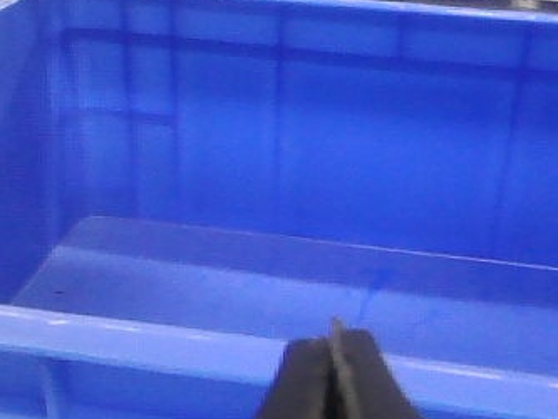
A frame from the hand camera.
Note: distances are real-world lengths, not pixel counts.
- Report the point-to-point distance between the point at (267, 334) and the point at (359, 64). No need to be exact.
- 16 centimeters
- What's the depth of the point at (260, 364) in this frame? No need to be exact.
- 19 centimeters
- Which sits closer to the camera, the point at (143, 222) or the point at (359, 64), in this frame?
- The point at (359, 64)
